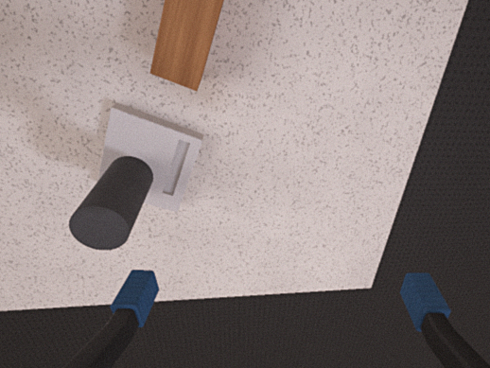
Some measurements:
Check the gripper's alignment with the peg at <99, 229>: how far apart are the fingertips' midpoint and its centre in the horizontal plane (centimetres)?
9.2 cm.
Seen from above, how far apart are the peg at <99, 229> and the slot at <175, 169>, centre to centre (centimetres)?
3.2 cm.
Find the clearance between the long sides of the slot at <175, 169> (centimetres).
0.8 cm.
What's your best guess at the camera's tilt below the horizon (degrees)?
61°.
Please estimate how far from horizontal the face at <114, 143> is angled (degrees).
0°.
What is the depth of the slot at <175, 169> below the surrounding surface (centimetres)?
0.4 cm.
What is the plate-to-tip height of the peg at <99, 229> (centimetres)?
6.5 cm.
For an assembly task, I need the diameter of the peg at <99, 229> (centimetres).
3.0 cm.
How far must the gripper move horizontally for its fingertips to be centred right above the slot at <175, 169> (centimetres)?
6.0 cm.
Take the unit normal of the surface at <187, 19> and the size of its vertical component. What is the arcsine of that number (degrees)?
90°.
